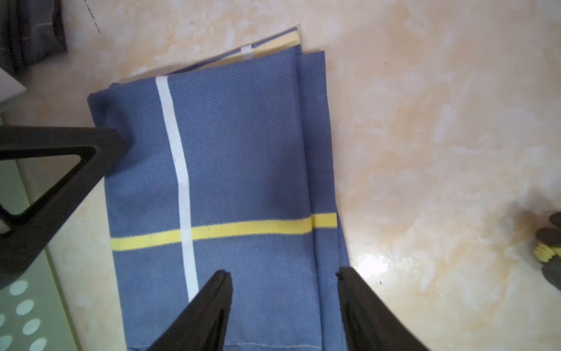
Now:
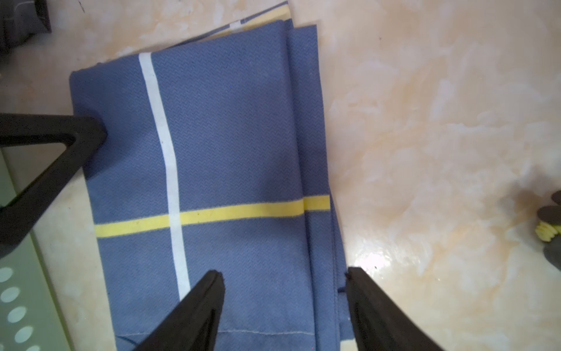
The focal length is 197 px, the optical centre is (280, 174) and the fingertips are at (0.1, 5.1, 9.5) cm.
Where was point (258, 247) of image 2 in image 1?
[267, 262]
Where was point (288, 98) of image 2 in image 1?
[298, 121]
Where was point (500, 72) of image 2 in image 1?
[500, 99]
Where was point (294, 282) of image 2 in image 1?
[302, 297]
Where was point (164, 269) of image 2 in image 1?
[176, 283]
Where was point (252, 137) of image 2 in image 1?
[263, 157]
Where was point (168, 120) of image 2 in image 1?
[182, 139]
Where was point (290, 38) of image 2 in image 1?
[300, 63]
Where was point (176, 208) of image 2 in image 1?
[187, 224]
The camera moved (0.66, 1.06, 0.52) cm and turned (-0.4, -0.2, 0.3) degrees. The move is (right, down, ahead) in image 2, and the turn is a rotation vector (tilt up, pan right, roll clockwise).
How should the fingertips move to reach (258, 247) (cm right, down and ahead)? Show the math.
Match in image 1: (267, 262)
Lens distortion: small
With the camera's turn undone = (267, 262) rotated by (0.4, 0.2, -0.3) degrees = (268, 260)
Parallax in y = 260 − 247 = 13 px
Pixels from centre = 260 − 174 = 86 px
Depth = (focal length × move down − pixels from centre × move ahead) / parallax = (197 × 1.06 − 86 × 0.52) / 13 = (208.82 − 44.72) / 13 = 164.1 / 13 = 12.6 cm
Right of the camera ≈ -1.4 cm
Down from the camera ≈ 4.4 cm
From the fingertips = (right, down, depth) − fingertips = (-1.4, 4.4, 12.6) − (0.1, 5.1, 9.5) = (-1.5, -0.7, 3.1) cm
Would closing now pinch that exact spot? no
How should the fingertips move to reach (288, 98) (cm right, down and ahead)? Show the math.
Match in image 1: (298, 121)
Lens distortion: small
With the camera's turn undone = (298, 121) rotated by (0.4, 0.2, -0.3) degrees = (298, 119)
Parallax in y = 119 − 98 = 21 px
Pixels from centre = 119 − 174 = -55 px
Depth = (focal length × move down − pixels from centre × move ahead) / parallax = (197 × 1.06 − (-55) × 0.52) / 21 = (208.82 − (-28.6)) / 21 = 237.42 / 21 = 11.3 cm
Right of the camera ≈ 0.5 cm
Down from the camera ≈ -4.0 cm
From the fingertips = (right, down, depth) − fingertips = (0.5, -4.0, 11.3) − (0.1, 5.1, 9.5) = (0.4, -9.1, 1.8) cm
Would closing now pinch that exact spot? no
